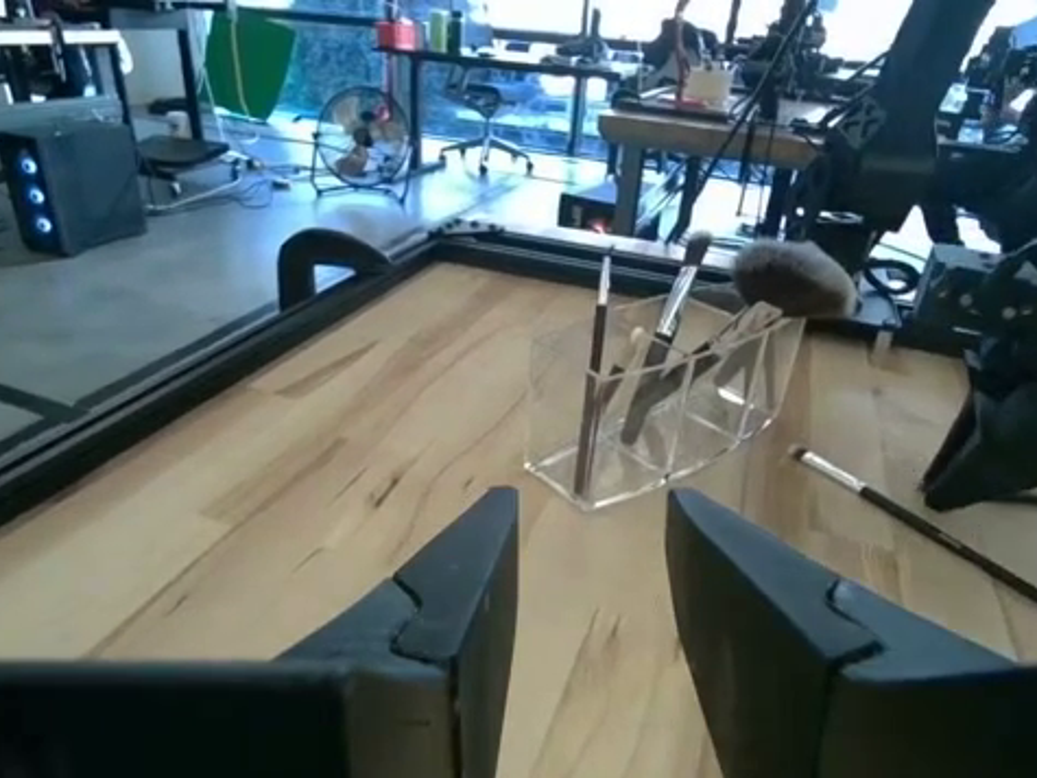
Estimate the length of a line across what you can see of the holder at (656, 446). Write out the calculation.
Physical size ≈ 17.5 cm
Edge pixels: (527, 440), (801, 332)
Apparent size = √((801 − 527)² + (440 − 332)²) = 295 px
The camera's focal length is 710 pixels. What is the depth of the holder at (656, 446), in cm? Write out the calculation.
Depth = focal length × physical size / apparent size = 710 × 17.5 / 295 = 42.1 cm
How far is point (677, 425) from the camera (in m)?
0.398
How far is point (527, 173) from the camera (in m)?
4.576
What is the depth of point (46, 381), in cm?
210.0
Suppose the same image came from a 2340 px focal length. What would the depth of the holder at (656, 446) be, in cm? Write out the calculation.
Depth = focal length × physical size / apparent size = 2340 × 17.5 / 295 = 138.8 cm
